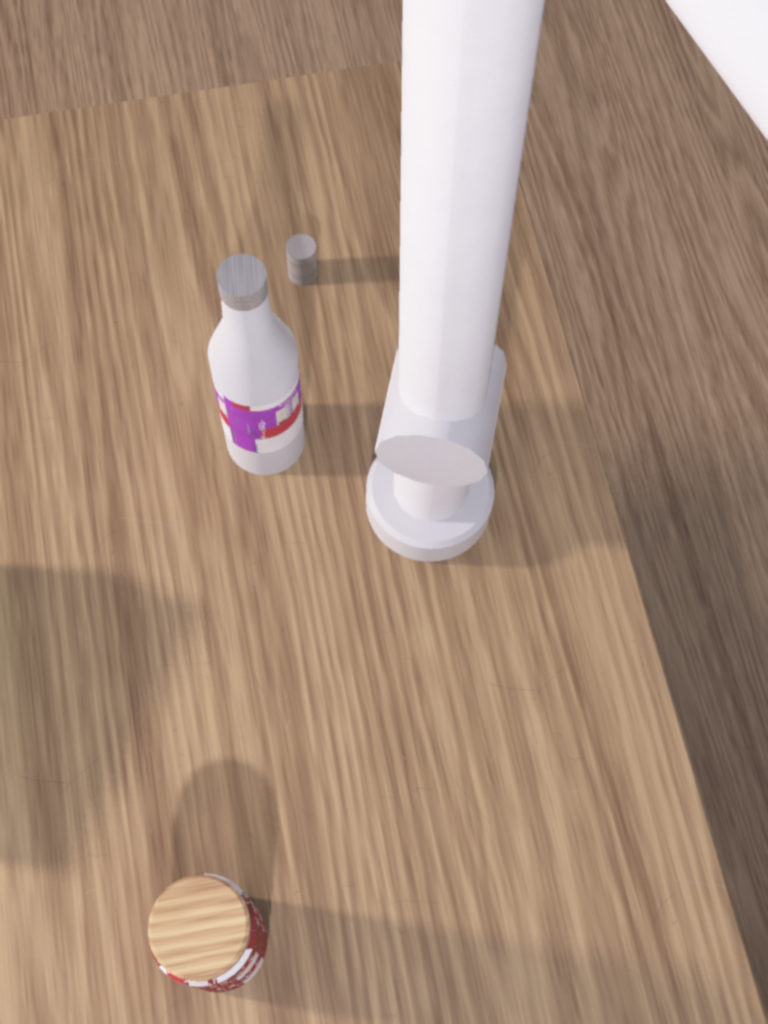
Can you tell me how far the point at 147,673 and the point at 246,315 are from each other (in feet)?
0.923

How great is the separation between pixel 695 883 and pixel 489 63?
0.593 metres

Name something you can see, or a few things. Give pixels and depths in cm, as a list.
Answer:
- bottle [255, 372]: 84.1 cm

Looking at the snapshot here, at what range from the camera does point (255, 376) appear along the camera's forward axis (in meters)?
0.843

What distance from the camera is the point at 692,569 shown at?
1.925 meters

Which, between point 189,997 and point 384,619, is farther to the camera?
point 384,619

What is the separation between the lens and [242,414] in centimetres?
88.7

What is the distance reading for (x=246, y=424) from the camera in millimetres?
901

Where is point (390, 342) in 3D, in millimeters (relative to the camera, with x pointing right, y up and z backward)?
(5, 135, -1026)

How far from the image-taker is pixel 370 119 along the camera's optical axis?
110.9 cm

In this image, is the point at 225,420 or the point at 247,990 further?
the point at 225,420

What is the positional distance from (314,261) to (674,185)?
1.337 meters

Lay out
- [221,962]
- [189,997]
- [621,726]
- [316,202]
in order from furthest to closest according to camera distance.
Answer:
[316,202] → [621,726] → [189,997] → [221,962]

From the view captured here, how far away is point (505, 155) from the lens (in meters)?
0.555

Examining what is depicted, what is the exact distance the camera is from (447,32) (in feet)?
1.589

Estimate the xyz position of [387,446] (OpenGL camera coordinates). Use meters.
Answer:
(0.002, 0.041, -0.800)

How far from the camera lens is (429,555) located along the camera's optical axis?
0.940 metres

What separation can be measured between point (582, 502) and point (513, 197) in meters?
0.414
